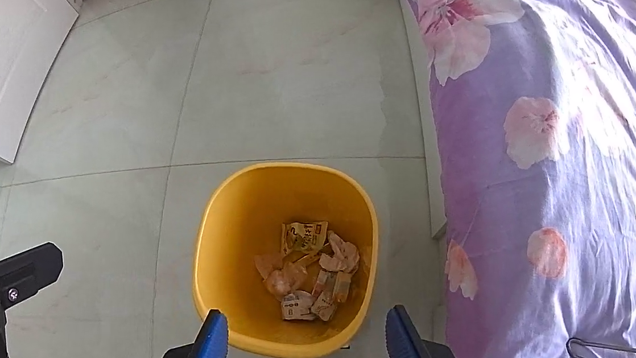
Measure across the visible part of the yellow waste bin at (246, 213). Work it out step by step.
Real size ~ 22.4 cm
Edges: (272, 355), (299, 163)
Size in pixels = sqrt((299 - 272)**2 + (355 - 163)**2) = 194 px
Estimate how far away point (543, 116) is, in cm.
27.0
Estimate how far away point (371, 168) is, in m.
0.801
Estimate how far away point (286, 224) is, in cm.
59.3
